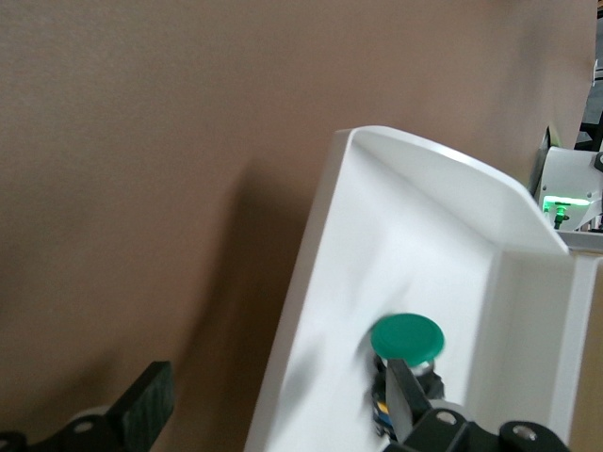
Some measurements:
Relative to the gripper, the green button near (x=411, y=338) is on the right.
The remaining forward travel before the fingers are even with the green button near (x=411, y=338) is 4 centimeters.
